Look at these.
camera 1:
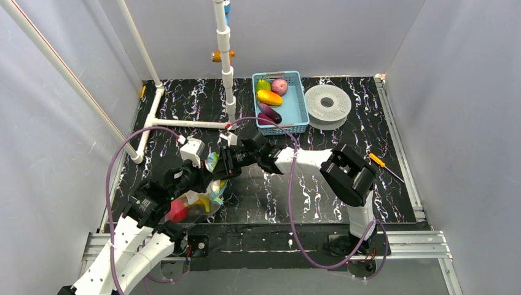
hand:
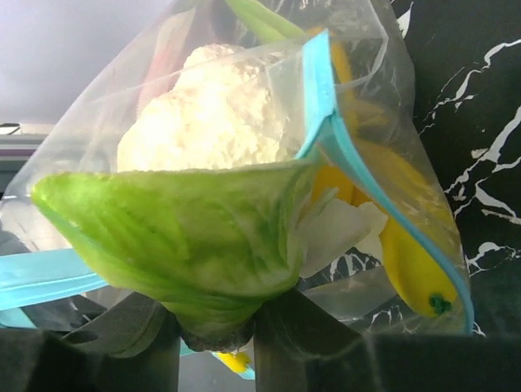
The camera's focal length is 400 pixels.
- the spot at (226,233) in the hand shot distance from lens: 8.4 centimeters
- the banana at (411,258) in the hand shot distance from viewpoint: 13.8 centimeters
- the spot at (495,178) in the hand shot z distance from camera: 19.5 centimeters
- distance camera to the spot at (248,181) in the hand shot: 8.5 centimeters
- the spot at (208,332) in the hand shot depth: 10.0 centimeters
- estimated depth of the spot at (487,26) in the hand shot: 19.5 centimeters
